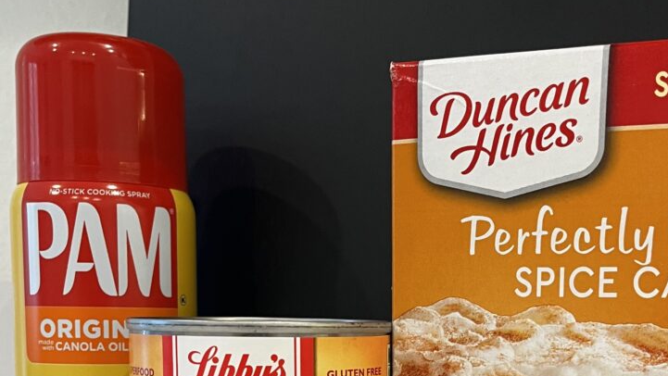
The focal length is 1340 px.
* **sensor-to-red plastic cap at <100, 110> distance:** 0.40 metres
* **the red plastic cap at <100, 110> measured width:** 0.05 metres
